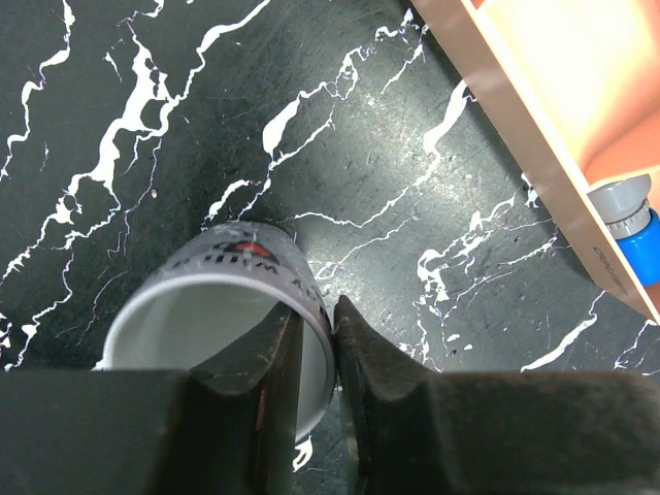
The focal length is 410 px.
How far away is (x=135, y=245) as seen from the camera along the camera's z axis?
19.6 cm

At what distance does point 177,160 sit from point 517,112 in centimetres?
14.4

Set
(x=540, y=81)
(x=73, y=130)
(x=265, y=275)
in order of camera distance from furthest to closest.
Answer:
(x=73, y=130), (x=540, y=81), (x=265, y=275)

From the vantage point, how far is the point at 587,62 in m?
0.155

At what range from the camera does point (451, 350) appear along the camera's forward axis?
0.227 meters

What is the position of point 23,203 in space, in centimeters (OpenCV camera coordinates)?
(-13.9, -2.2, 18.6)

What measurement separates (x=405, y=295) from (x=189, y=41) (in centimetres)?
15.6

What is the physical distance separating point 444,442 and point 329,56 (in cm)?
17.1

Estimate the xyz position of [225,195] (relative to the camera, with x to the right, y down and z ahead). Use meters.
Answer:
(-0.046, -0.026, 0.190)

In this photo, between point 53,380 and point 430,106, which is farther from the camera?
point 430,106

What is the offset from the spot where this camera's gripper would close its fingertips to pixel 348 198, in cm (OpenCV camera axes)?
(1.4, -4.4, 4.4)

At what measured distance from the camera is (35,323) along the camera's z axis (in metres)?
0.208

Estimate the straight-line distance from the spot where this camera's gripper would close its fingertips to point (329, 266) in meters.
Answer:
0.057

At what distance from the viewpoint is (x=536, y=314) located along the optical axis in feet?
0.729

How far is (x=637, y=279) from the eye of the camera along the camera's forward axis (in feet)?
0.560

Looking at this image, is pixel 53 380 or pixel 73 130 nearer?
pixel 53 380

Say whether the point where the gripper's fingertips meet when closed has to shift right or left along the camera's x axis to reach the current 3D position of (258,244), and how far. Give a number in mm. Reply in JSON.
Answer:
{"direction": "left", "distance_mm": 21}

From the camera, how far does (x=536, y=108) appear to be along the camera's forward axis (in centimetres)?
14.2

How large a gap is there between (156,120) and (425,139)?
0.121 metres

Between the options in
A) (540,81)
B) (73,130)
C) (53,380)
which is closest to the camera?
(53,380)

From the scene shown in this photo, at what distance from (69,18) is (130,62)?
0.089 ft

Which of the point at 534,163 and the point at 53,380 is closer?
the point at 53,380

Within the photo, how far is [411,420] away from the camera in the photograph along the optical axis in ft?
0.116

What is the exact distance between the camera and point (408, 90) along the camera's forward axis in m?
0.178

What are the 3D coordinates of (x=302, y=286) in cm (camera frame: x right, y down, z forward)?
(-0.6, 1.1, 13.0)

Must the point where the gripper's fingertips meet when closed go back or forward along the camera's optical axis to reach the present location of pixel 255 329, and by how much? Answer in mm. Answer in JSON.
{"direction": "back", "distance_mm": 44}

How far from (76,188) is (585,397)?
0.207 m
